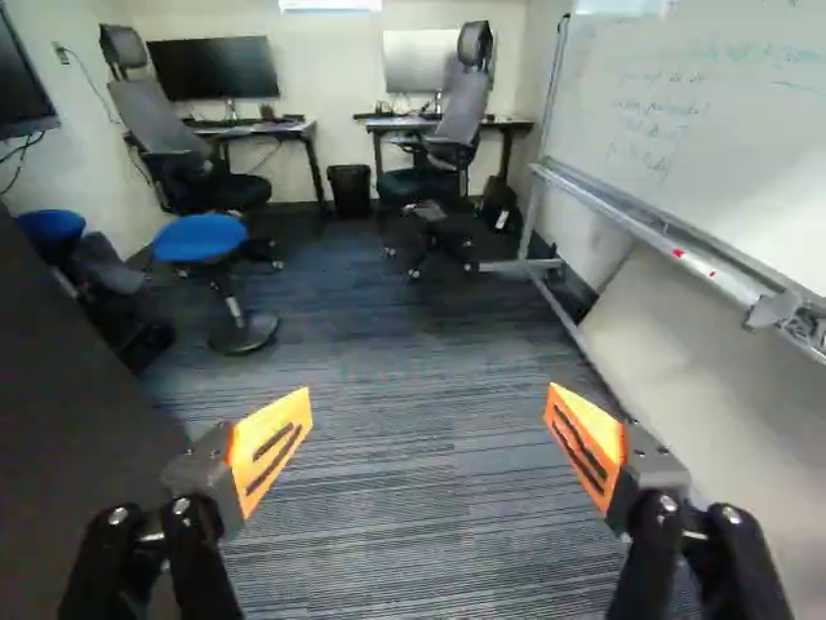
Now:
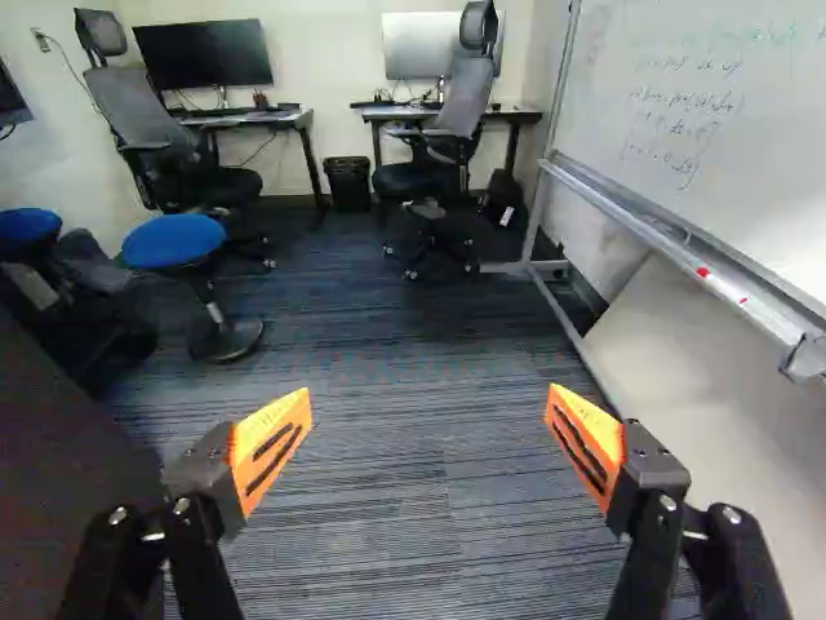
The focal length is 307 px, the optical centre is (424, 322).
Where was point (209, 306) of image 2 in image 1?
[228, 300]
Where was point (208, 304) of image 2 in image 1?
[227, 298]
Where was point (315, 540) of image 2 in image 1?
[336, 508]
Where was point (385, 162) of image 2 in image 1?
[386, 169]
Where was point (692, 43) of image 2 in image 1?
[664, 59]
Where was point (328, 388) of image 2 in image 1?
[340, 376]
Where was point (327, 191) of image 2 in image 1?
[330, 198]
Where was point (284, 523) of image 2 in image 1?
[307, 494]
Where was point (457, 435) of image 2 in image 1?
[463, 415]
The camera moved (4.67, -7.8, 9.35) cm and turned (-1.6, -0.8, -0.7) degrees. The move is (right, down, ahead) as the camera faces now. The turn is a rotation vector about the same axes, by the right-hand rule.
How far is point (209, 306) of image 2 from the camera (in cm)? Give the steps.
Same point in image 1: (228, 300)
Lens distortion: small
With the camera's turn undone = (228, 300) rotated by (1.6, 0.8, 0.7) degrees = (234, 289)
Parallax in x = 234 - 209 = 25 px
Pixels from centre = 234 - 424 = -190 px
Depth = (focal length * move right - pixels from centre * move ahead) / parallax = (307 * 4.67 - (-190) * 9.35) / 25 = (1433.69 - (-1776.5)) / 25 = 3210.19 / 25 = 128.4 cm
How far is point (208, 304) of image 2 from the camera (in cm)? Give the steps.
Same point in image 1: (227, 298)
Lens distortion: small
With the camera's turn undone = (227, 298) rotated by (1.6, 0.8, 0.7) degrees = (233, 287)
Parallax in x = 233 - 208 = 25 px
Pixels from centre = 233 - 424 = -191 px
Depth = (focal length * move right - pixels from centre * move ahead) / parallax = (307 * 4.67 - (-191) * 9.35) / 25 = (1433.69 - (-1785.85)) / 25 = 3219.54 / 25 = 128.8 cm
